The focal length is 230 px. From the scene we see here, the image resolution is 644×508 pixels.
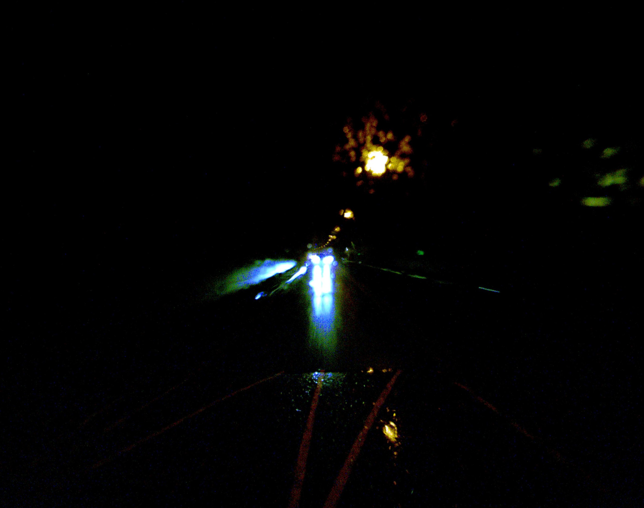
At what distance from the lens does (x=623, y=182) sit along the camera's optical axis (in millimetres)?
4632

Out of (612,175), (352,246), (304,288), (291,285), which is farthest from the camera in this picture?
(352,246)

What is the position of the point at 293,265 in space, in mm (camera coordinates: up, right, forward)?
(-1039, -3315, 25154)

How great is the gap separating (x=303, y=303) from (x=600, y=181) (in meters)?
8.46

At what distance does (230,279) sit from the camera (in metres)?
8.33

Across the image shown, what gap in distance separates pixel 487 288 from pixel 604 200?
15.8 ft

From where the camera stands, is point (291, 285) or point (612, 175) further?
point (291, 285)

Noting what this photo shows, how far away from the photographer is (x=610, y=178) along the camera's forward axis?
534cm

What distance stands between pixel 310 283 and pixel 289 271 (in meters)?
7.39

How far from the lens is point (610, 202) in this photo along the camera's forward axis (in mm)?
5420

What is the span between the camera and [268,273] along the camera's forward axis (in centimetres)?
1416

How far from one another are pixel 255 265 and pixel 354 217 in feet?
43.8

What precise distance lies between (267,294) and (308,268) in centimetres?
1771

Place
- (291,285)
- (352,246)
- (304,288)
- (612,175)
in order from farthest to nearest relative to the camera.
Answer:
1. (352,246)
2. (291,285)
3. (304,288)
4. (612,175)

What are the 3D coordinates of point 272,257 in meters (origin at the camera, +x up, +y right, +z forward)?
(-0.03, -3.47, 15.36)

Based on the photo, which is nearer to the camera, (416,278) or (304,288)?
(304,288)

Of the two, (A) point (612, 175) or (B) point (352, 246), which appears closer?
(A) point (612, 175)

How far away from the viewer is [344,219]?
2373 centimetres

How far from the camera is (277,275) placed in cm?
1612

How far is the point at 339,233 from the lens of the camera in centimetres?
4063

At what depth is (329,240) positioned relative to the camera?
6302 centimetres

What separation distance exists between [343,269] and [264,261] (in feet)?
31.5

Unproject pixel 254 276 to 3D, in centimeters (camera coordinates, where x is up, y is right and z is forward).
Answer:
(-101, -340, 1115)
